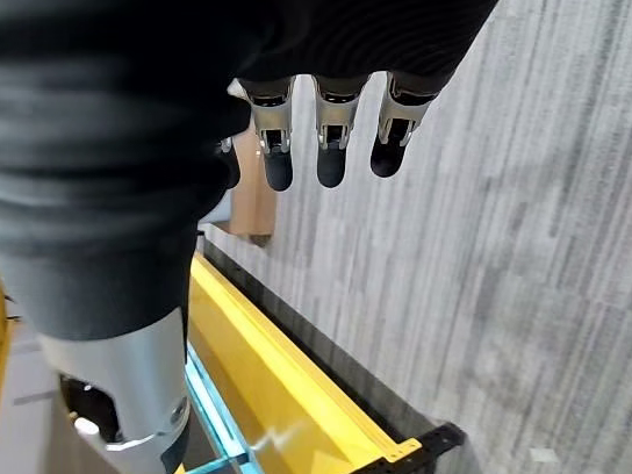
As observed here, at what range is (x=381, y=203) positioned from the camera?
2.499ft

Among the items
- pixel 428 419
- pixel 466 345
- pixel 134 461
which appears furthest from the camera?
pixel 428 419

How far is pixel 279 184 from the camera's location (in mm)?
197

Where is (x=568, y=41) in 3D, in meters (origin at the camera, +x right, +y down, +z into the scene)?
(0.329, -0.255, 0.482)

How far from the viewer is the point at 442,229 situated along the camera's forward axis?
2.151 feet

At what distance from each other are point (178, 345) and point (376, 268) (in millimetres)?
733

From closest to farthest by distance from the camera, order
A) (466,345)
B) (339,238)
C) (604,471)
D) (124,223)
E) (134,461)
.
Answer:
(124,223) < (134,461) < (604,471) < (466,345) < (339,238)

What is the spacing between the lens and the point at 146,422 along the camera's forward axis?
74 millimetres

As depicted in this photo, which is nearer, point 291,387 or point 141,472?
point 141,472

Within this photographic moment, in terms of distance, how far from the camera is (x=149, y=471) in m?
0.08

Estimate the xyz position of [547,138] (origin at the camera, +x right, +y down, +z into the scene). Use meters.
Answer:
(0.321, -0.136, 0.513)

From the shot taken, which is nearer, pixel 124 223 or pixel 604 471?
pixel 124 223

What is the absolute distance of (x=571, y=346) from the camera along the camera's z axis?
1.686 ft

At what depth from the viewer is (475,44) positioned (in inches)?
22.68

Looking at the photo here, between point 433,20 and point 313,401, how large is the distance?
0.75 m

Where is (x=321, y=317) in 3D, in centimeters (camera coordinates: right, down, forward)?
(1.4, 21.1, 95.4)

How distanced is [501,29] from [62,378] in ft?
2.18

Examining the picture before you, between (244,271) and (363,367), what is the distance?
1.911 ft

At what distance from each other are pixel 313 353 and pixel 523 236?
63.4 cm

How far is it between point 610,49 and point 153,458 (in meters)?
0.61

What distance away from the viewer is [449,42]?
85mm

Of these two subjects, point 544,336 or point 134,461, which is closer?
point 134,461

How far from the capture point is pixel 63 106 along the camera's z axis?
0.05 m
